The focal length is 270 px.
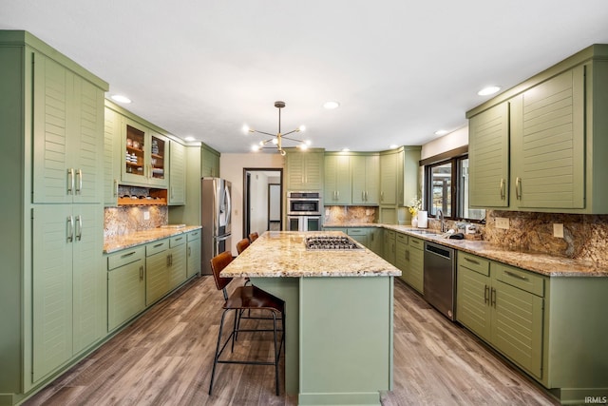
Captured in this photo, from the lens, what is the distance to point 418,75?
228cm

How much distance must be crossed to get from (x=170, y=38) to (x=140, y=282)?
2545mm

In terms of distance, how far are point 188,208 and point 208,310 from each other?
81.7 inches

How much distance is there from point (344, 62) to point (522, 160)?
183 centimetres

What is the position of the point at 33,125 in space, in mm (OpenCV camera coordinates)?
(-1806, -521, 1805)

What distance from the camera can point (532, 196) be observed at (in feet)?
7.63

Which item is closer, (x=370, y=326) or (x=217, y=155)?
(x=370, y=326)

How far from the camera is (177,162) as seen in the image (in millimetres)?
4461

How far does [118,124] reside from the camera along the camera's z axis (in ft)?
10.0

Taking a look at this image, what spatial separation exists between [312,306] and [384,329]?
0.50 meters

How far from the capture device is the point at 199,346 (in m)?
2.48

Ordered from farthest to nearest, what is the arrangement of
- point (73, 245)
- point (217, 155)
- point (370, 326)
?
point (217, 155)
point (73, 245)
point (370, 326)

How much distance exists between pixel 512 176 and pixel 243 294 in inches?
105

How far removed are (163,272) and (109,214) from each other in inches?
38.4

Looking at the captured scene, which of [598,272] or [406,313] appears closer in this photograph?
[598,272]

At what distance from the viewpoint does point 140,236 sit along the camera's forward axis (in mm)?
3418

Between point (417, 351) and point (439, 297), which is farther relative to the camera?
point (439, 297)

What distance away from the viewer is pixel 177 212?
4.76 metres

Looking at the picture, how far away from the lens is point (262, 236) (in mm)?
3496

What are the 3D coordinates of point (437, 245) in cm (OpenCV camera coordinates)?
(160, 51, 324)

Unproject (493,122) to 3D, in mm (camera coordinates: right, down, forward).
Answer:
(1922, -819, 2738)

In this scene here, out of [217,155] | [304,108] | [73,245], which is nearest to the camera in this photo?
[73,245]

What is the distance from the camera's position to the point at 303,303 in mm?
1782
